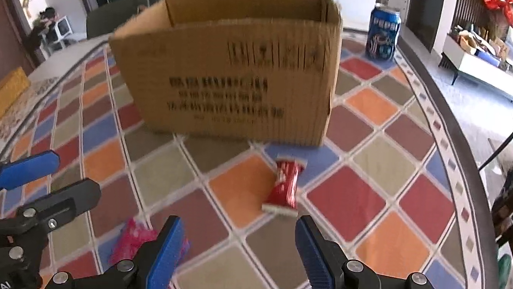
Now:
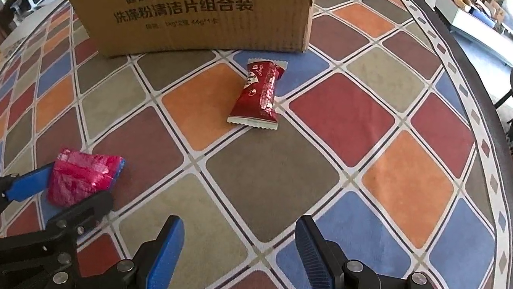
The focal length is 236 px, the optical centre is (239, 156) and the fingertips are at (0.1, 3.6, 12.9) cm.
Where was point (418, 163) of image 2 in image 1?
[401, 236]
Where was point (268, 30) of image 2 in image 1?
[293, 132]
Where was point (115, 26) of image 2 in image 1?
[165, 111]
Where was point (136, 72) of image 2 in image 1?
[183, 153]
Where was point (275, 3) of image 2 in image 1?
[301, 114]
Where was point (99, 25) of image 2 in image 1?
[150, 105]
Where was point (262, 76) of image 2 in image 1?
[288, 174]
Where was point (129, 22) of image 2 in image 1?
[180, 111]
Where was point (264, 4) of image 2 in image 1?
[292, 115]
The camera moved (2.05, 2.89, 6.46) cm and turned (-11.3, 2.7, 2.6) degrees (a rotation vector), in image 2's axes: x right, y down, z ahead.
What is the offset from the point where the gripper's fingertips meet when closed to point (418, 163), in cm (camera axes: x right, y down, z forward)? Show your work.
Match in image 1: (401, 236)
Lens distortion: too large to triangulate
Estimated depth ≈ 14.1 cm
Right of the camera ≈ 13.6 cm
Down from the camera ≈ 0.5 cm
Offset = (right, down, depth) − fingertips = (13.6, 0.5, 14.1) − (0.1, 3.6, 12.9) = (13.5, -3.1, 1.2) cm
Between the fingers? no
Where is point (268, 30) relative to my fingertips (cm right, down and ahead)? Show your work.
Match in image 1: (293, 132)
Lens distortion: too large to triangulate
Estimated depth ≈ 18.0 cm
Right of the camera ≈ 2.4 cm
Down from the camera ≈ -10.7 cm
Offset = (right, down, depth) − fingertips = (2.4, -10.7, 18.0) − (0.1, 3.6, 12.9) = (2.3, -14.3, 5.1) cm
Between the fingers? no
